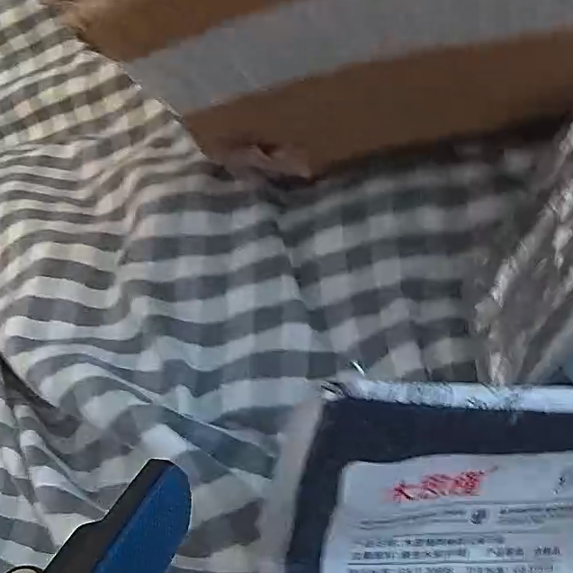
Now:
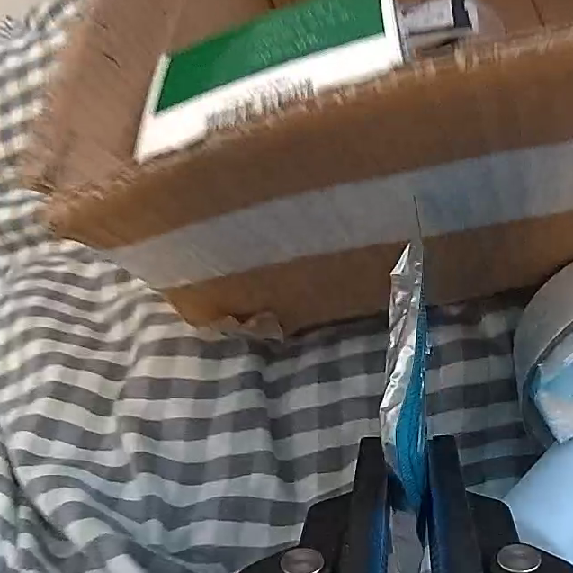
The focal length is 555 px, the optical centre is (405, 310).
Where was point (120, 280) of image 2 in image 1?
[102, 155]
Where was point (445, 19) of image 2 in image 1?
out of view
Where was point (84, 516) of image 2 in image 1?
[102, 391]
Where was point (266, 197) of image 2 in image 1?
out of view
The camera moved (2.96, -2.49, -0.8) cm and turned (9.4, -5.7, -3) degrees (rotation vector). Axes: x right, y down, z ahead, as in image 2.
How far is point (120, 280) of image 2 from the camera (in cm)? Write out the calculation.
Same point in image 1: (102, 155)
Lens distortion: too large to triangulate
Depth ≈ 25.2 cm
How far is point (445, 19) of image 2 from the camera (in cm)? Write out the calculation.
Same point in image 1: out of view, so can't triangulate
Depth ≈ 22.4 cm
